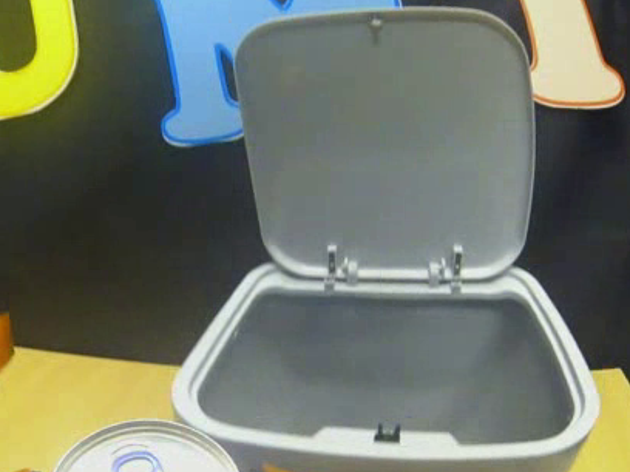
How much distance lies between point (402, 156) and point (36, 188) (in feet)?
1.803

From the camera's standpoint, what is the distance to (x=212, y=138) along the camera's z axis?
59.3 cm

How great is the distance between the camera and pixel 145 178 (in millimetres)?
612

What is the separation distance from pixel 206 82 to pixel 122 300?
36.7cm

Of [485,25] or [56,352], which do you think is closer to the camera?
[485,25]

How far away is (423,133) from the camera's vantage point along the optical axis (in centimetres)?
29.7

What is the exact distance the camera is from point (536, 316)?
0.281m

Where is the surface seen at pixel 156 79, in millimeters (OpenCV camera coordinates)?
(-185, -227, 573)

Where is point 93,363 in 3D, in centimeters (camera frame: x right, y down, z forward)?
(-32.6, 22.0, 66.9)

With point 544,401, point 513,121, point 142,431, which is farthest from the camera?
point 513,121

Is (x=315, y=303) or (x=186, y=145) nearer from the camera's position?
(x=315, y=303)

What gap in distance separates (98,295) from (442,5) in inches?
25.65

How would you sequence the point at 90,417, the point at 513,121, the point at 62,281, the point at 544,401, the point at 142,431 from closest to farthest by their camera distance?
the point at 142,431 < the point at 544,401 < the point at 513,121 < the point at 90,417 < the point at 62,281

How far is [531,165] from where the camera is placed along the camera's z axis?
29.9 centimetres

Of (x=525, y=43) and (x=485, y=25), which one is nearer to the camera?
(x=485, y=25)

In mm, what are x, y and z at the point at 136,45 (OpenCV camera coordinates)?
(-206, -280, 559)

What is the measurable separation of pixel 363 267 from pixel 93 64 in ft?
1.574

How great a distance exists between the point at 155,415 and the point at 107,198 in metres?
0.335

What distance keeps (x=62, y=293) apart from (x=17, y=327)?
5.06 inches

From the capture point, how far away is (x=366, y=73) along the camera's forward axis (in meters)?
0.284

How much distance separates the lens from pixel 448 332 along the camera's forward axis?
333mm

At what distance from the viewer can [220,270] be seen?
64.7 cm

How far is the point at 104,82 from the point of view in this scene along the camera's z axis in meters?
0.576
